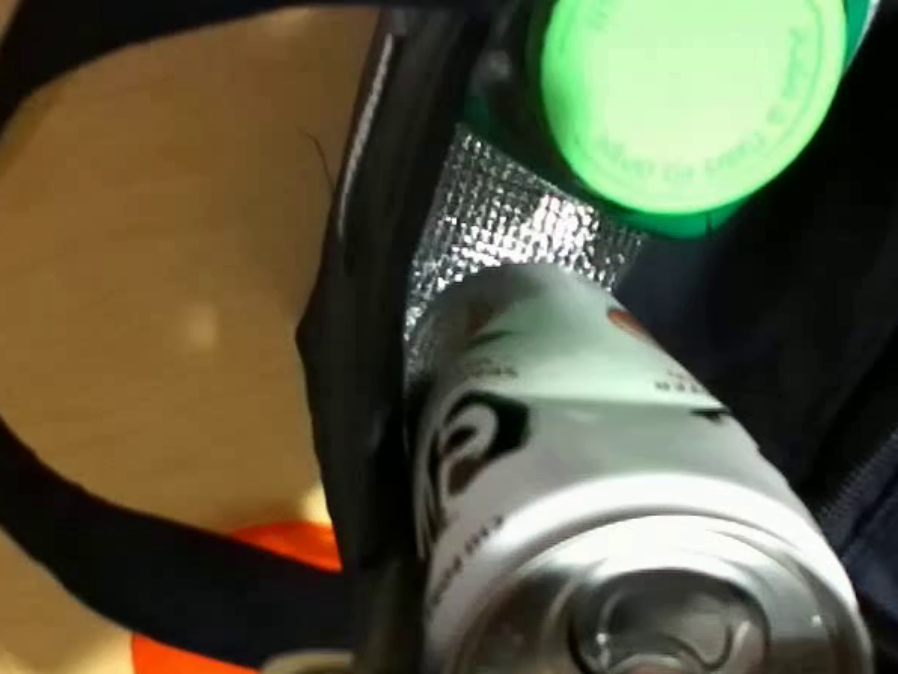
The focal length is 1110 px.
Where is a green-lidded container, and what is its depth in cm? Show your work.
Pixel: (693, 79)
Endpoints: (540, 93), (835, 93)
Apparent size = 835 - 540 = 295 px
True size ~ 5.8 cm
Depth = focal length * true size / apparent size = 1110 * 5.8 / 295 = 21.8 cm
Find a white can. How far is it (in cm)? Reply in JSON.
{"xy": [603, 406], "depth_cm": 16.2}
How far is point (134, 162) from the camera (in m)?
0.410
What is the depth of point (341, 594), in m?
0.221
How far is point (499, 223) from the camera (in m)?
0.273
